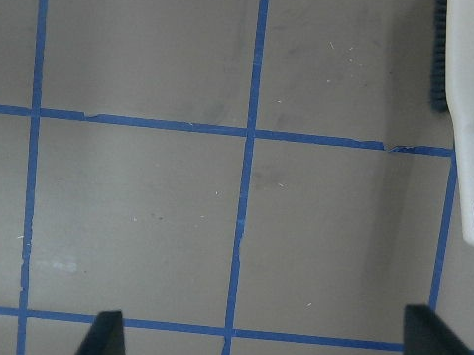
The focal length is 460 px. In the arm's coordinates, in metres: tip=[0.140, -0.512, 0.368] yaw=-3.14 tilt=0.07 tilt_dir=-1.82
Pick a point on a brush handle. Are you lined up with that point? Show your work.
Brush handle: at (465, 47)
Going straight down, the gripper lands at: (234, 190)
Gap right in the image ≈ 0.231 m
Gap up in the image ≈ 0.148 m
Image right, in the arm's axes = (cos(yaw), sin(yaw)) = (cos(-3.14), sin(-3.14)) = (-1.000, -0.002)
Image up, in the arm's axes = (-sin(yaw), cos(yaw)) = (0.002, -1.000)
Move = gap right * image right + gap up * image up = 0.231 * (-1.000, -0.002) + 0.148 * (0.002, -1.000) = (-0.231, -0.148) m
Target = tip + move = (0.140, -0.512) + (-0.231, -0.148) = (-0.091, -0.660) m
Length of the move = sqrt((-0.231)^2 + (-0.148)^2) = 0.274 m
Lined up (within 0.02 m)? 0.274 >= 0.02, so no
